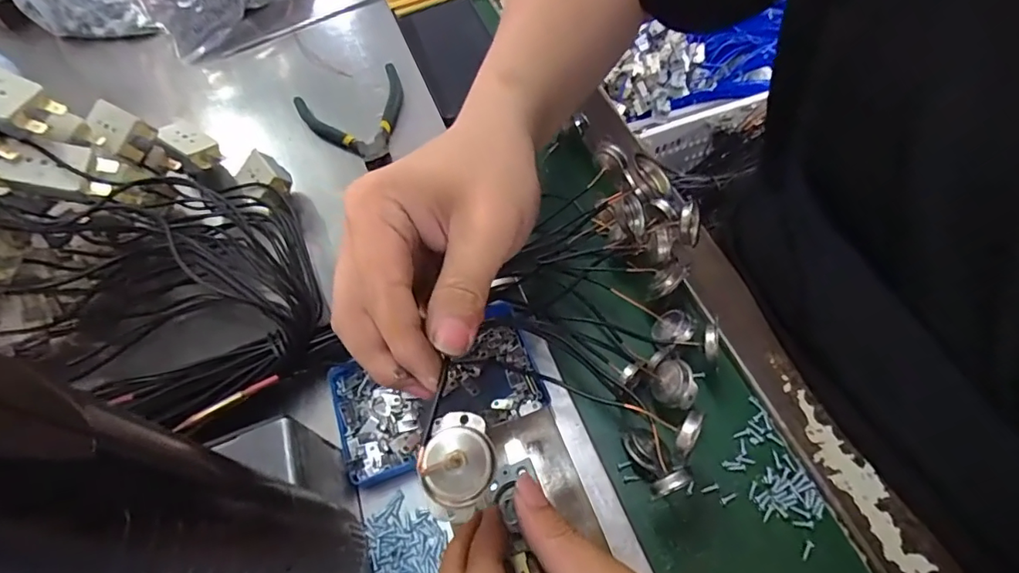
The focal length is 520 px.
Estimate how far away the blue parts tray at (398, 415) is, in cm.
29.9
